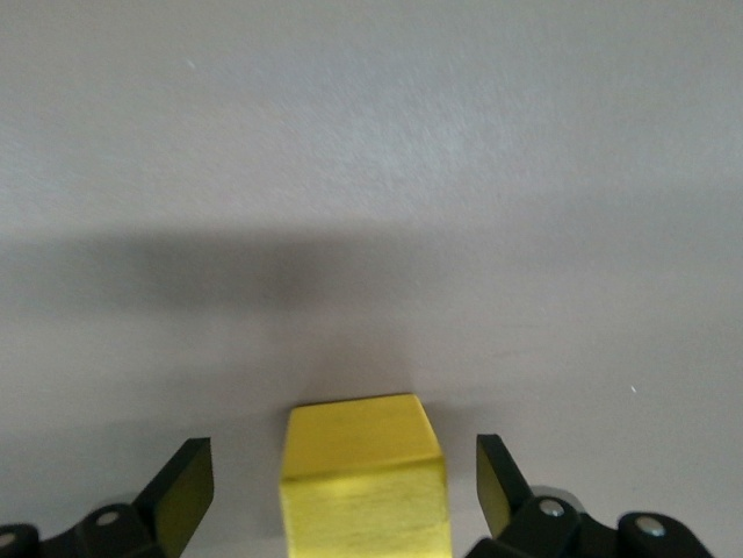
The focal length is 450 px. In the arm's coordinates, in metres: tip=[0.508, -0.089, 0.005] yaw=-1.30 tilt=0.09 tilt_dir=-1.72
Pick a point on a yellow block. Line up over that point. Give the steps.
Yellow block: pixel (362, 474)
Where the gripper would land: (344, 444)
Gap right in the image ≈ 0.004 m
Gap up in the image ≈ 0.009 m, ignoring height (the point only appears below the landing spot because of the viewpoint)
Image right, in the arm's axes = (cos(yaw), sin(yaw)) = (cos(-1.30), sin(-1.30)) = (0.267, -0.964)
Image up, in the arm's axes = (-sin(yaw), cos(yaw)) = (0.964, 0.267)
Move = gap right × image right + gap up × image up = 0.004 × (0.267, -0.964) + 0.009 × (0.964, 0.267) = (0.010, -0.001) m
Target = tip + move = (0.508, -0.089) + (0.010, -0.001) = (0.518, -0.090) m
Distance to move = √(0.010² + (-0.001)²) = 0.010 m
Lined up already (within 0.02 m)? 0.010 < 0.02, so yes
